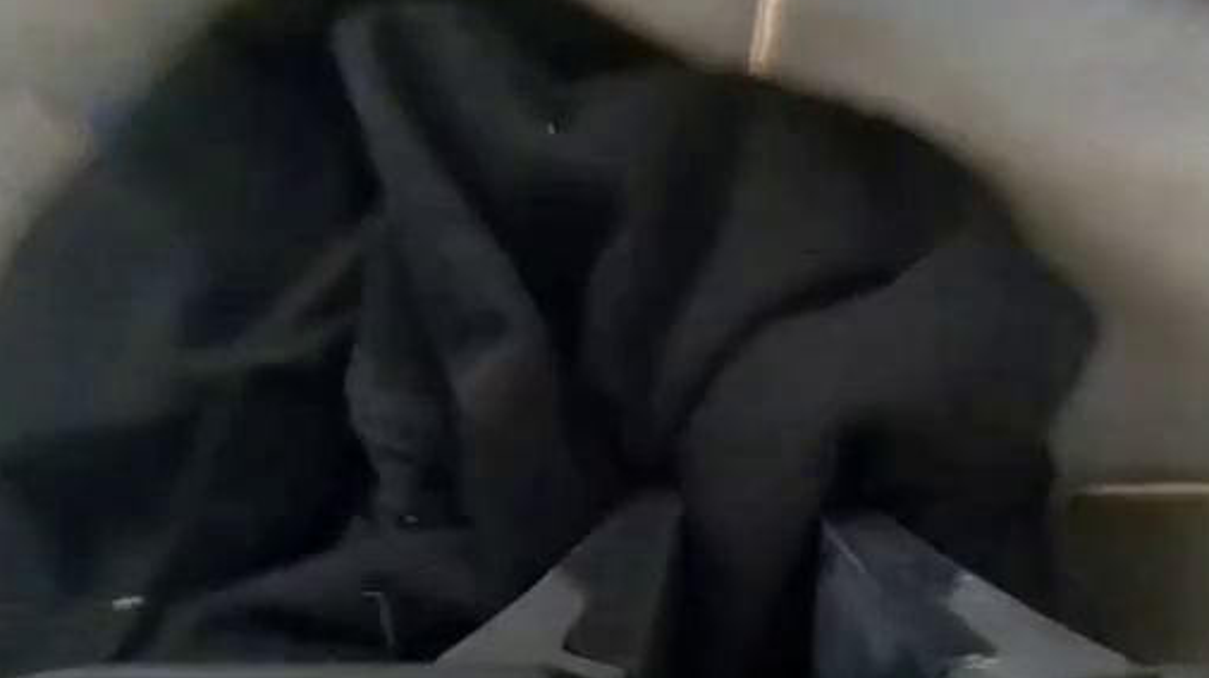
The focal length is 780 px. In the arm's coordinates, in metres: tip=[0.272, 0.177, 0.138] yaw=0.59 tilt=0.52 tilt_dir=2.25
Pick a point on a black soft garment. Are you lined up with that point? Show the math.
Black soft garment: at (715, 301)
Spot straight below the gripper: (744, 513)
Offset right in the image ≈ -0.004 m
Offset up in the image ≈ 0.028 m
Image right, in the arm's axes = (cos(yaw), sin(yaw)) = (cos(0.59), sin(0.59)) = (0.831, 0.556)
Image up, in the arm's axes = (-sin(yaw), cos(yaw)) = (-0.556, 0.831)
Move = offset right × image right + offset up × image up = -0.004 × (0.831, 0.556) + 0.028 × (-0.556, 0.831) = (-0.019, 0.021) m
Goal = tip + move = (0.272, 0.177) + (-0.019, 0.021) = (0.253, 0.198) m
Distance to move = √((-0.019)² + 0.021²) = 0.028 m
Lined up (within 0.02 m)? 0.028 ≥ 0.02, so no
